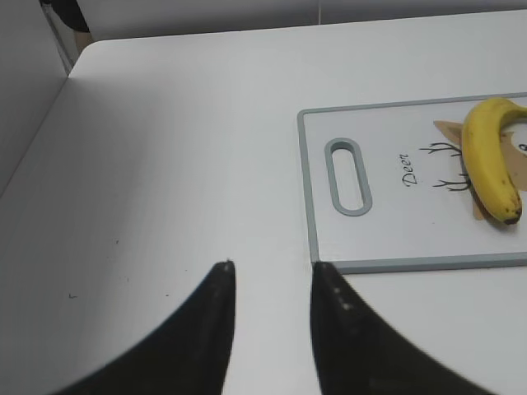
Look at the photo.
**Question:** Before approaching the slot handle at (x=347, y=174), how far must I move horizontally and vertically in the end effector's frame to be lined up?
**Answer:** The gripper should go 8.5cm right and 7.3cm down.

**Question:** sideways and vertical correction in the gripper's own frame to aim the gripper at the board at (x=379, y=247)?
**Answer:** The gripper should go 10.2cm right and 11.6cm down.

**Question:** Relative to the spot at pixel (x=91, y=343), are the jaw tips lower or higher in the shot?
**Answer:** In the shot, the jaw tips appear higher than the spot at pixel (x=91, y=343).

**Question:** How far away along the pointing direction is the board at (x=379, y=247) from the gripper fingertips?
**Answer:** Estimated 23.5cm.

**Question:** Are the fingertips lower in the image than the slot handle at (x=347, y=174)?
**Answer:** Yes.

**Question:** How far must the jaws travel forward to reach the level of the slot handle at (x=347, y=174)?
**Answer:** 31.7cm.

